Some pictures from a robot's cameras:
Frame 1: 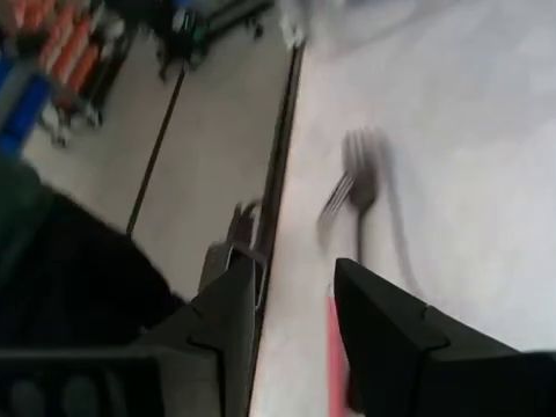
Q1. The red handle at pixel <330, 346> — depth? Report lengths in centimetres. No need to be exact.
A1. Approximately 25 cm

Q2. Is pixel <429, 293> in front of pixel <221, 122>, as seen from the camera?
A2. Yes

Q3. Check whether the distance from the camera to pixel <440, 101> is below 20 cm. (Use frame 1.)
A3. No

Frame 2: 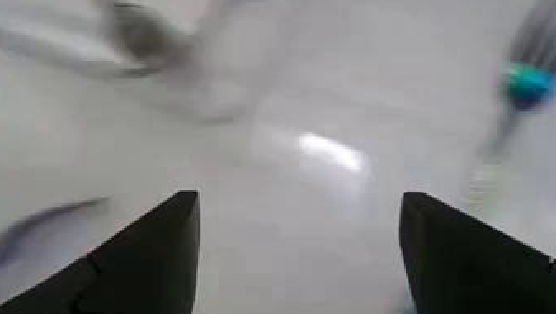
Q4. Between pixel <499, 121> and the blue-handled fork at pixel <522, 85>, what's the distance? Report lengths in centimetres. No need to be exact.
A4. Approximately 2 cm

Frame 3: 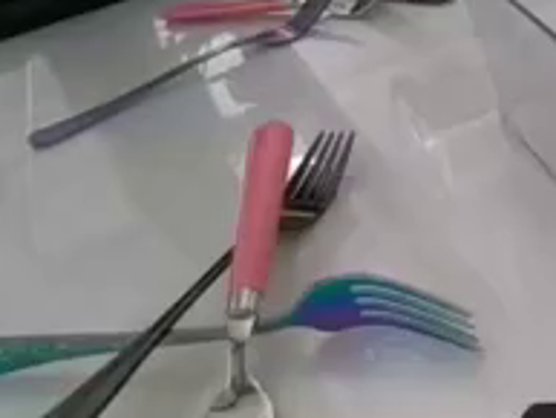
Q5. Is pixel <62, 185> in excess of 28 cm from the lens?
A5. Yes

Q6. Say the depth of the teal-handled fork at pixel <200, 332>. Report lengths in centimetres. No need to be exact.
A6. Approximately 34 cm

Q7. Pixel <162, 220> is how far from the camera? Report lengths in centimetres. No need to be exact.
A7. Approximately 44 cm

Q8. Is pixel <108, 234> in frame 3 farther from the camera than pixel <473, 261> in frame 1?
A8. Yes

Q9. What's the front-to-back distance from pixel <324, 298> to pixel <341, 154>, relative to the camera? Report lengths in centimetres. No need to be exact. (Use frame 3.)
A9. Approximately 11 cm

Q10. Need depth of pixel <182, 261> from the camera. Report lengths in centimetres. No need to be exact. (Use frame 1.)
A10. Approximately 165 cm

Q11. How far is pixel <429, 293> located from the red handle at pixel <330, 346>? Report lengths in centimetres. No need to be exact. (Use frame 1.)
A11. Approximately 7 cm

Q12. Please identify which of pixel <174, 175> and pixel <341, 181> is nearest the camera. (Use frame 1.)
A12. Pixel <341, 181>

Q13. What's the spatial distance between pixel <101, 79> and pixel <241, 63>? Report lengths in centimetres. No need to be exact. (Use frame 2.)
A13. Approximately 8 cm

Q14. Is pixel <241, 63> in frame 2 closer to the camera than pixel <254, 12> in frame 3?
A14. Yes

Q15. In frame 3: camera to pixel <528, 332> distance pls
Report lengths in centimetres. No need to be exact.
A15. Approximately 30 cm

